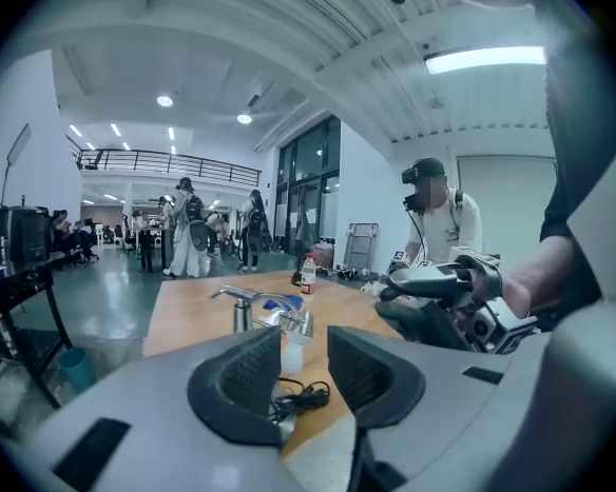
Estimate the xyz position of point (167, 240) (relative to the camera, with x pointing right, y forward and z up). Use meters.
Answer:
(-2.511, 2.291, 0.114)

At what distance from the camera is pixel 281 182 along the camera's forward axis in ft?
18.462

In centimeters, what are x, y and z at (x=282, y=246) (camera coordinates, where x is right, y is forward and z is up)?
(-89.8, 547.7, 0.3)

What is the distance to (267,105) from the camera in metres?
3.744

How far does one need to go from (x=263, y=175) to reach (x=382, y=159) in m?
4.668

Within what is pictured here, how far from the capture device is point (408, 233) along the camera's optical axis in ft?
8.048

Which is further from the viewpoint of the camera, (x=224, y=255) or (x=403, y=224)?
(x=224, y=255)

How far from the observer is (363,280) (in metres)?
2.779

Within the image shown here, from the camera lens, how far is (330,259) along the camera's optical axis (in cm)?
354.1

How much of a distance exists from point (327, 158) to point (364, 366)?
4721 mm

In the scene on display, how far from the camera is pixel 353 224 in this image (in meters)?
3.197

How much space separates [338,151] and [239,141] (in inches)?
155.02

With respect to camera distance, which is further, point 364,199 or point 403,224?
point 364,199

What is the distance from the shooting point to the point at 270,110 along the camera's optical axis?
393.7 centimetres

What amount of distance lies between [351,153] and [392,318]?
3.803 meters

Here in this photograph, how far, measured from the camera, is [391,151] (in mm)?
2517

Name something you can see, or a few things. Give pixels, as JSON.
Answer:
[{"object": "lamp", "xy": [276, 318]}]

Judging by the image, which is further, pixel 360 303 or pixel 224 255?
pixel 224 255
